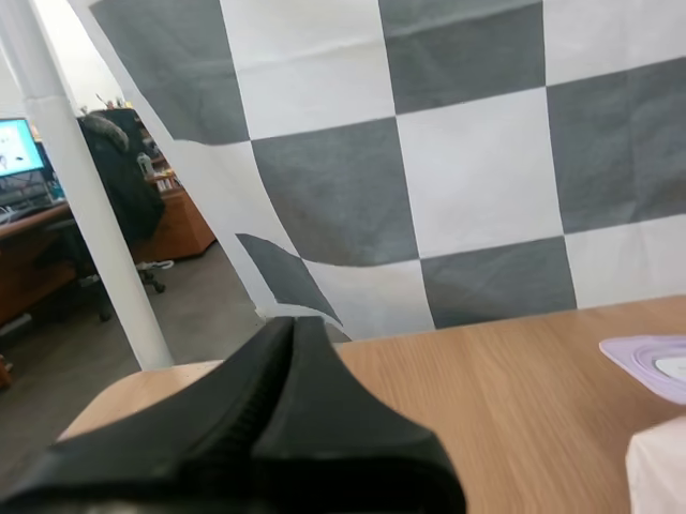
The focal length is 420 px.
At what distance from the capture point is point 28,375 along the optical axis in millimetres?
2108

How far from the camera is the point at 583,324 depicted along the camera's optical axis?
413mm

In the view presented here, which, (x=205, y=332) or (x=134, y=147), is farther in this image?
(x=134, y=147)

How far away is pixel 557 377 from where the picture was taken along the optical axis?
1.152 ft

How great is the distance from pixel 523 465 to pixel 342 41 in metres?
0.399

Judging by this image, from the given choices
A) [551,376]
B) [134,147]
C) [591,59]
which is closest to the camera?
[551,376]

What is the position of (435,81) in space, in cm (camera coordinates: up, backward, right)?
(17.7, -42.1, 8.6)

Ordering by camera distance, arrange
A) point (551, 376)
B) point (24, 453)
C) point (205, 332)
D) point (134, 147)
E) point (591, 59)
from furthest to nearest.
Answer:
point (134, 147)
point (205, 332)
point (24, 453)
point (591, 59)
point (551, 376)

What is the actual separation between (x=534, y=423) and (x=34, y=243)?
10.456 feet

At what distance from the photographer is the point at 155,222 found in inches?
122.32

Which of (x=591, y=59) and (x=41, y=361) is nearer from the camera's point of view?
(x=591, y=59)

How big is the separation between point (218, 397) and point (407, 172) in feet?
1.303

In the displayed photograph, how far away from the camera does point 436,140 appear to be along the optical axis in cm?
43.8

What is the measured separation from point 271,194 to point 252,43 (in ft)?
0.500

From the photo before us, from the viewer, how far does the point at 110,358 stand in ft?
6.886

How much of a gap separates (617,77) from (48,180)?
12.104 feet

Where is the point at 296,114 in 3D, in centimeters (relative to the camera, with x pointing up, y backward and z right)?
(14.7, -43.2, -5.6)

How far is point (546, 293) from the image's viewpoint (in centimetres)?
44.5

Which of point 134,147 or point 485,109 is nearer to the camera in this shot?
point 485,109

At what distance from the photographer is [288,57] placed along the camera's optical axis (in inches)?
16.44

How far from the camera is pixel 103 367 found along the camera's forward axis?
79.84 inches

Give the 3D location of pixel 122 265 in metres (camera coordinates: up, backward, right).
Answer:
(-0.011, -0.476, -0.262)

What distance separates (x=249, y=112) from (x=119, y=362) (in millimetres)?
2030
